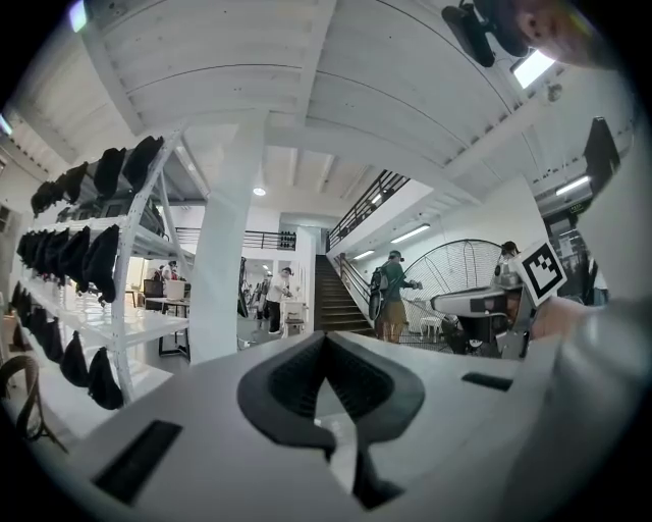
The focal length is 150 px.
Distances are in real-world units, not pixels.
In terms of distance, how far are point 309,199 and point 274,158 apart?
271.2 centimetres

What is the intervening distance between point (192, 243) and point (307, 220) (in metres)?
5.569

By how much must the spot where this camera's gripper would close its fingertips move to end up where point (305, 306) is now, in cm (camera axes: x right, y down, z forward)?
(-40.5, 92.8, 287.7)

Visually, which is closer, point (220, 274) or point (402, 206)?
point (220, 274)

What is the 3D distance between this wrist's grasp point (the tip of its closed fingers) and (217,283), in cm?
87.5

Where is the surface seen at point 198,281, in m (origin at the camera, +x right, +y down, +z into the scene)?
(-0.707, 0.136, 0.708)

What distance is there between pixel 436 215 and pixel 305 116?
11.717 ft

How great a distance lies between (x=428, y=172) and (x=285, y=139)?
6.056 feet

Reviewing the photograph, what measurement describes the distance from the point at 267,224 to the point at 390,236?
5366 mm

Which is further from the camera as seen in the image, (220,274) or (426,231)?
(426,231)

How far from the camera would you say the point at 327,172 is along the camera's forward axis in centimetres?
637.3

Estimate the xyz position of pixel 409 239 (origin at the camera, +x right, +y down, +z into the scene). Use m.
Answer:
(2.482, -0.550, 4.171)

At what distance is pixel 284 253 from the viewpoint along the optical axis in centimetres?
697.6

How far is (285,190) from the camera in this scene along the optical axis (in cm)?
722.1

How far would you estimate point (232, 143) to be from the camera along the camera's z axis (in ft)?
3.004

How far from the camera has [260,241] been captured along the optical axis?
22.040ft

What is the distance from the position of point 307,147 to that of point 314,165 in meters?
5.502

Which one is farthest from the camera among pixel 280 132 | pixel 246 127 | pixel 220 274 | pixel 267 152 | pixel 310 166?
pixel 310 166

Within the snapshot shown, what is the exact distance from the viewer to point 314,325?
2740 mm

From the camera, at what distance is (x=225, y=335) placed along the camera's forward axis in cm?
72.4

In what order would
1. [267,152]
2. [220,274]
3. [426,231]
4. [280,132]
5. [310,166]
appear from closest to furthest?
[220,274] → [280,132] → [426,231] → [267,152] → [310,166]

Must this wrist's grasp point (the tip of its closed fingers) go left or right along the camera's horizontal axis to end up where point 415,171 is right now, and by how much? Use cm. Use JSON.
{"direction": "right", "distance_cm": 116.4}

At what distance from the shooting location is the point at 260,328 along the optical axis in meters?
3.459

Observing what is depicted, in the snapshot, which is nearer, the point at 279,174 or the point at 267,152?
the point at 267,152

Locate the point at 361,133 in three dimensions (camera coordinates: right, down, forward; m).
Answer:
(0.395, -1.361, 1.377)

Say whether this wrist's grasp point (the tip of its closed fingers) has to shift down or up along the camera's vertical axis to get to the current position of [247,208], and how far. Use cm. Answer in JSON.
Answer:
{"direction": "up", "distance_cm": 42.0}

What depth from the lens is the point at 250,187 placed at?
104.1cm
